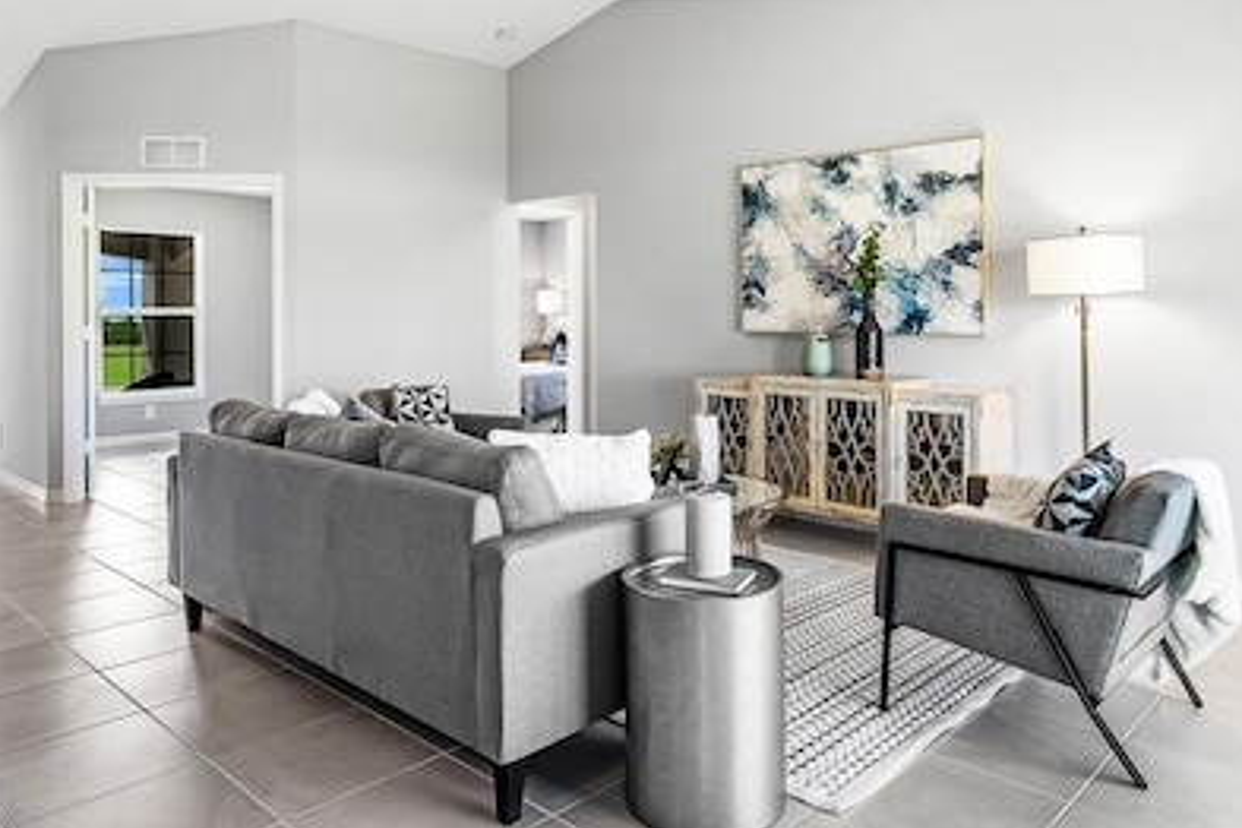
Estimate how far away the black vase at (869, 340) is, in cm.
487.5
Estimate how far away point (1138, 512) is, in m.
2.533
